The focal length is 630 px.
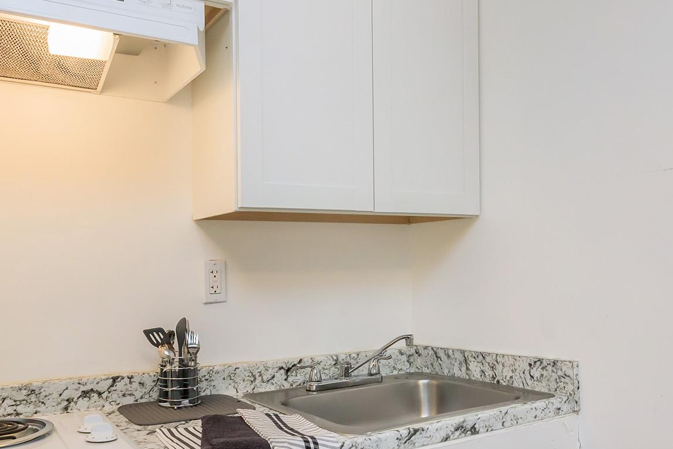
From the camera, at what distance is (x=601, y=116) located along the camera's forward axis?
1541mm

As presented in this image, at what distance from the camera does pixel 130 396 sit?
165 centimetres

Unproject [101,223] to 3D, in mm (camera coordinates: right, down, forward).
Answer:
(-603, 2, 1674)

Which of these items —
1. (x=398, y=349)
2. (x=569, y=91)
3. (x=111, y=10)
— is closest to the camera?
(x=111, y=10)

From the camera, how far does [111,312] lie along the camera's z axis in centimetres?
167

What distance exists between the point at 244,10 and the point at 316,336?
98cm

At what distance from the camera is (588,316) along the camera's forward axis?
1.54 m

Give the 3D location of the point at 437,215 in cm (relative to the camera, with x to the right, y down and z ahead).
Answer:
(30, -2, 185)

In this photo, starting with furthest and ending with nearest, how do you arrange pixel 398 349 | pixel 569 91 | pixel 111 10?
pixel 398 349
pixel 569 91
pixel 111 10

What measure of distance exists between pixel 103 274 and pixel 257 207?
47 centimetres

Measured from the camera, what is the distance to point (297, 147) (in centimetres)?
159

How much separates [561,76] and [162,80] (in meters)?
1.03

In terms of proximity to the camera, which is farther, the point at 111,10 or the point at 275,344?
the point at 275,344

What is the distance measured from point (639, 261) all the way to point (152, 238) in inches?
48.7

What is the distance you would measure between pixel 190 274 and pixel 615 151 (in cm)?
116

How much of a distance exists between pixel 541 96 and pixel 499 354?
73cm

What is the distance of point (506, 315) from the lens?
1.79 meters

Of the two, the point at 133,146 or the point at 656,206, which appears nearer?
the point at 656,206

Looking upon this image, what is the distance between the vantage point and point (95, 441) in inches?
49.9

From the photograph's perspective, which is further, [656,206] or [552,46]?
[552,46]

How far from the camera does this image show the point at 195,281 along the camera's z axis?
5.90ft

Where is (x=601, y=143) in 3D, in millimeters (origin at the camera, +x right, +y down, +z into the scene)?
(651, -196, 1536)

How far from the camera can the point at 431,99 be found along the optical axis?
182 cm
